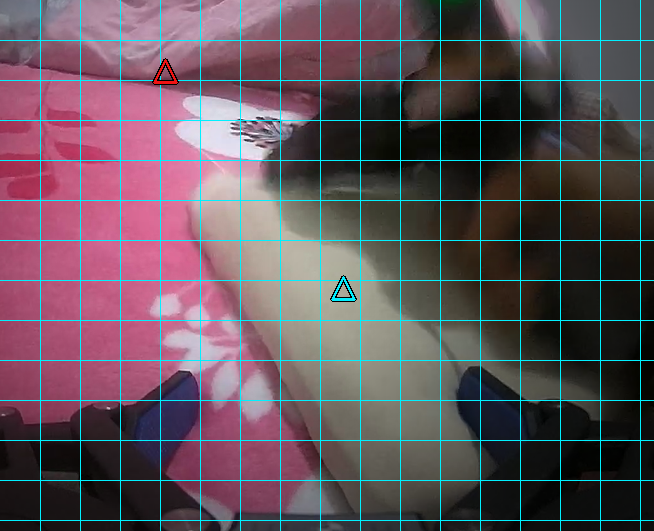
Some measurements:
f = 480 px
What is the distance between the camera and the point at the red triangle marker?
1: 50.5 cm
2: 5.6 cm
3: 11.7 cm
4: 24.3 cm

1

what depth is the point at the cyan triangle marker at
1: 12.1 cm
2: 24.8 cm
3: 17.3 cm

3

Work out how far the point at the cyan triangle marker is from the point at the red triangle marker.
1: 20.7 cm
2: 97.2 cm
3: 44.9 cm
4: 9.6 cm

3

